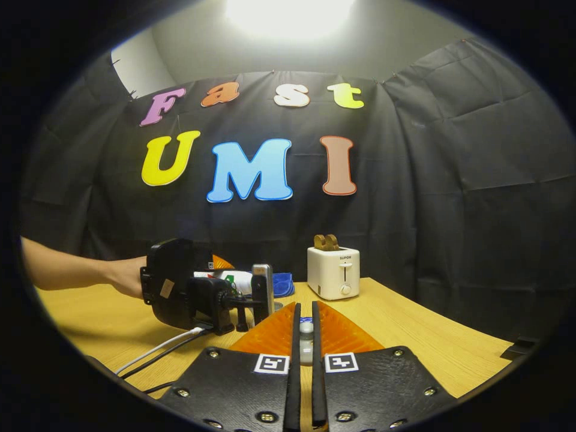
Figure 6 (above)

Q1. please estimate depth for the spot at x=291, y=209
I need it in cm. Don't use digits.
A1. Seventy-seven centimetres.

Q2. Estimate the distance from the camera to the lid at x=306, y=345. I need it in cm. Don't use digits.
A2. Eight centimetres.

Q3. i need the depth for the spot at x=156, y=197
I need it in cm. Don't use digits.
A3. Seventy-six centimetres.

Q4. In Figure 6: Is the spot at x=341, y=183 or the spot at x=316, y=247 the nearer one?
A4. The spot at x=316, y=247.

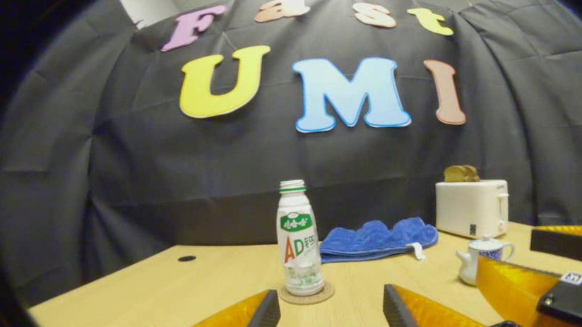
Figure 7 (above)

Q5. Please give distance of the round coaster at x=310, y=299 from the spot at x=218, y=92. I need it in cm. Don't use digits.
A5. Seventy-six centimetres.

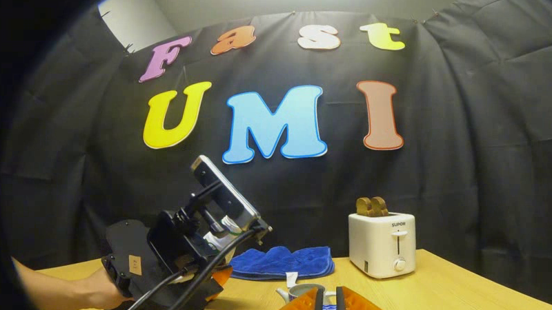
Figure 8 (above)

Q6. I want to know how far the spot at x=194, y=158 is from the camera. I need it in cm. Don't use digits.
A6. Eighty centimetres.

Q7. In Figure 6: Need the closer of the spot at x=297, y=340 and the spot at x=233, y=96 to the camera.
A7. The spot at x=297, y=340.

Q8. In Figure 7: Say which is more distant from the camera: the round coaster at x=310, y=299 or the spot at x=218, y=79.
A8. The spot at x=218, y=79.

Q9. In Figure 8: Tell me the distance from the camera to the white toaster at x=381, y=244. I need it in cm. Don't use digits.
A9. Thirty-nine centimetres.

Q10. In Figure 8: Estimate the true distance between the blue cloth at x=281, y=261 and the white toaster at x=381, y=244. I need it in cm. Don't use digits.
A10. Twenty-six centimetres.

